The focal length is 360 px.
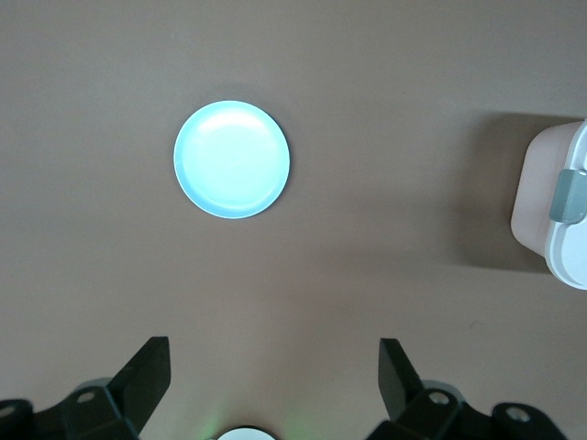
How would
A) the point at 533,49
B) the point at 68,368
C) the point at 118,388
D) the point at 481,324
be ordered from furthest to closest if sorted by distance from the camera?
the point at 68,368 > the point at 481,324 > the point at 533,49 > the point at 118,388

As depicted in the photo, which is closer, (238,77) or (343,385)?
(238,77)

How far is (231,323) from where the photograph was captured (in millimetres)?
646

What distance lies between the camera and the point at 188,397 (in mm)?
682

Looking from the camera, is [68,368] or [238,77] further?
[68,368]

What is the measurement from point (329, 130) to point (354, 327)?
0.348 meters

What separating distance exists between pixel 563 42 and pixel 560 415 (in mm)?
656

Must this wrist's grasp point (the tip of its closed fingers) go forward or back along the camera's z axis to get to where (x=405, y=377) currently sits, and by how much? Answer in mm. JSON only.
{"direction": "back", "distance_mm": 46}

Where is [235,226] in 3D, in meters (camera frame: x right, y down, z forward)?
(-0.104, 0.005, 0.607)

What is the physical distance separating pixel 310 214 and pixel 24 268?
0.523m

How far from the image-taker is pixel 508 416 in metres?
0.095

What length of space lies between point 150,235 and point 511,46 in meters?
0.651

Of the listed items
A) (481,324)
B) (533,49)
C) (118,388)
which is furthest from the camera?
(481,324)

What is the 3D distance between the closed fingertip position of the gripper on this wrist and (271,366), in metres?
0.539

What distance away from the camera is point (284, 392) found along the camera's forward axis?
0.674 m

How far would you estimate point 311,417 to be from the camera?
68.4 centimetres

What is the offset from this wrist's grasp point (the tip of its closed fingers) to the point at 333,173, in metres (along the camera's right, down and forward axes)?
(0.071, -0.144, 0.419)

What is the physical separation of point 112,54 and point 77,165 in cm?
18.9

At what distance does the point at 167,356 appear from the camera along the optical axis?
15.1 cm

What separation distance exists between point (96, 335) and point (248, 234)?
13.82 inches

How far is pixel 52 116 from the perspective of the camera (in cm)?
57.6

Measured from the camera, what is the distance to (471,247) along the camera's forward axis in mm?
603

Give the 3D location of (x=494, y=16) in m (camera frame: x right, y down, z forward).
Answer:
(0.296, -0.310, 0.526)

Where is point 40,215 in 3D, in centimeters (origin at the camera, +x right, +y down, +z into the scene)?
(-44.4, -1.4, 61.2)

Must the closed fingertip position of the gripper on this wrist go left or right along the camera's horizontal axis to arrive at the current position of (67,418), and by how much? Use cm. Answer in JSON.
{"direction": "left", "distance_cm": 5.2}

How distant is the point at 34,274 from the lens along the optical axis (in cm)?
63.6
